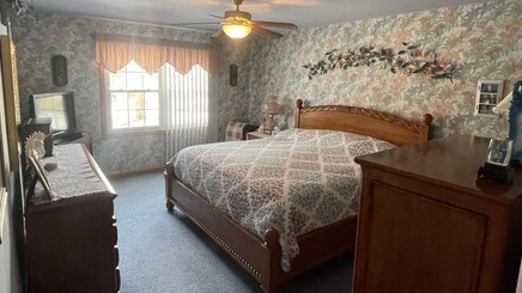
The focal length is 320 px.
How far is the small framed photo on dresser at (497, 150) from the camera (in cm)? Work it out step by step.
Endpoints: (499, 138), (499, 166)
Real size ≈ 8.1 cm
Size in pixels = 166 - 138 = 28 px
Depth = focal length · real size / size in pixels = 320 · 8.1 / 28 = 92.6 cm
